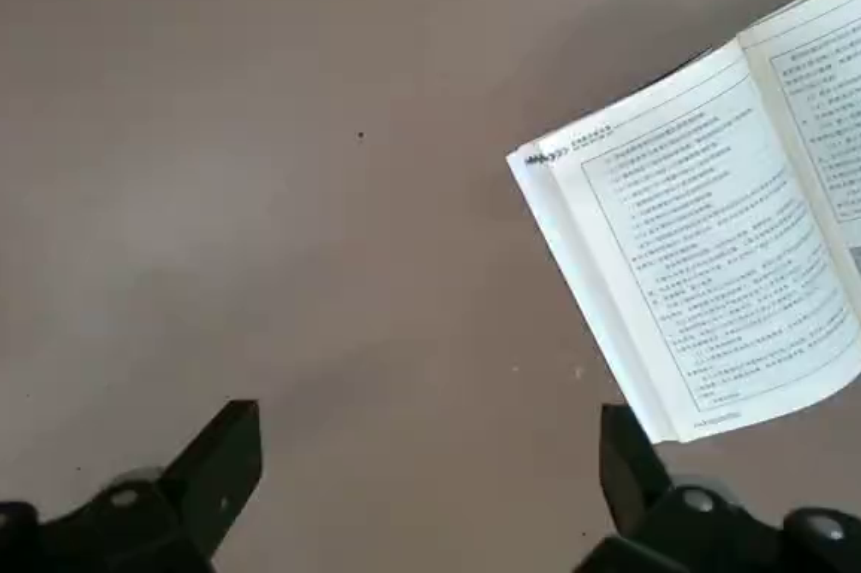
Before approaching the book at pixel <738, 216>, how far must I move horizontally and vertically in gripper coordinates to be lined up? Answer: right: 173 millimeters, then up: 30 millimeters
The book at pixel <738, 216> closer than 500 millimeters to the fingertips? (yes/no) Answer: yes
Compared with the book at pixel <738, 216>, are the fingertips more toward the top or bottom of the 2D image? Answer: bottom
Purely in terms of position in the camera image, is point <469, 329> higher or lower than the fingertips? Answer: higher
